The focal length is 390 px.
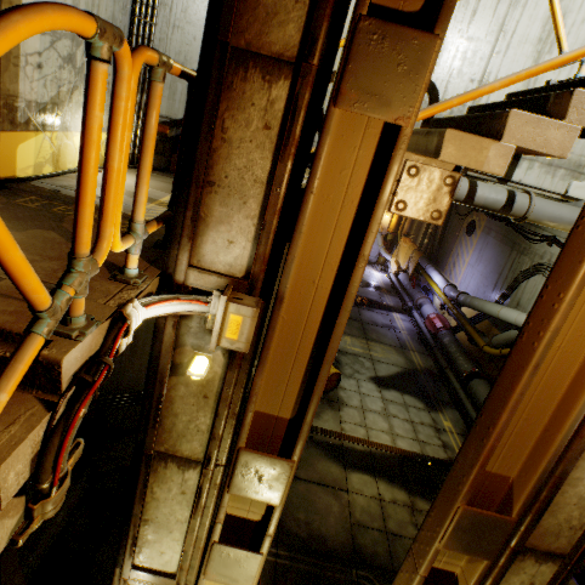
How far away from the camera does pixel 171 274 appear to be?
104 inches

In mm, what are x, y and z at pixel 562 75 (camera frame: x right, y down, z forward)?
(4964, -4007, 6980)

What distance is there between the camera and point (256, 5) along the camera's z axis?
199 centimetres

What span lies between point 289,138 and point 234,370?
164 cm

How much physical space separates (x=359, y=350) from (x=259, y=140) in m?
13.6

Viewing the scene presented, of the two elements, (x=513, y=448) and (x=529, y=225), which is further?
(x=529, y=225)

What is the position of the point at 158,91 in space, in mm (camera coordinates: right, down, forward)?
(-739, -1106, 2012)

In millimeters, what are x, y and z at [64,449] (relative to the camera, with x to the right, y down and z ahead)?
(-979, 666, 1704)

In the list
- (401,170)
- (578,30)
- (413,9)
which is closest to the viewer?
(413,9)

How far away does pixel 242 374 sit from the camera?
2937 millimetres

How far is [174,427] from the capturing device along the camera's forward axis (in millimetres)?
3144

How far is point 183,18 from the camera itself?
17.1ft

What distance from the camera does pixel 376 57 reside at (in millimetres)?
1990

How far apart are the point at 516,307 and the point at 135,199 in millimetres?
15252

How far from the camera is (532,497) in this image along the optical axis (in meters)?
3.14

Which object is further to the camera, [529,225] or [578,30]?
[529,225]

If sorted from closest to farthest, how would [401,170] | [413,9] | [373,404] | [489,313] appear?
[413,9]
[401,170]
[373,404]
[489,313]

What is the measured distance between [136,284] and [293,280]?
1.03m

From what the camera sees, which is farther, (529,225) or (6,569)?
(529,225)

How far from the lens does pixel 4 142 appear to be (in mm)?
3434

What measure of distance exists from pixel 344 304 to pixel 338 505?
7652mm

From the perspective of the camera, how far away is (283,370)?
300 centimetres

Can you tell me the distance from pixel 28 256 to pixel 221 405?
166 cm
